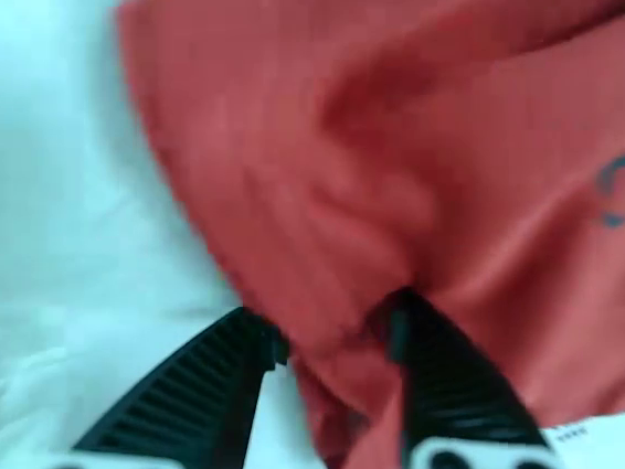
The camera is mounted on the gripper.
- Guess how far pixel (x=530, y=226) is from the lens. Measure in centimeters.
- Approximately 12.5 centimeters.
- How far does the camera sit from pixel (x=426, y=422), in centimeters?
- Somewhere near 8.4 centimeters.
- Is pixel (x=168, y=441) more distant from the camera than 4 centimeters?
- yes
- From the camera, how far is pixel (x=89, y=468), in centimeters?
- Looks like 7.3 centimeters.
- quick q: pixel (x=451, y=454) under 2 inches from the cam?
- no
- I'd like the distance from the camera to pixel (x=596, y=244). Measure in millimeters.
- 127 millimeters, roughly.
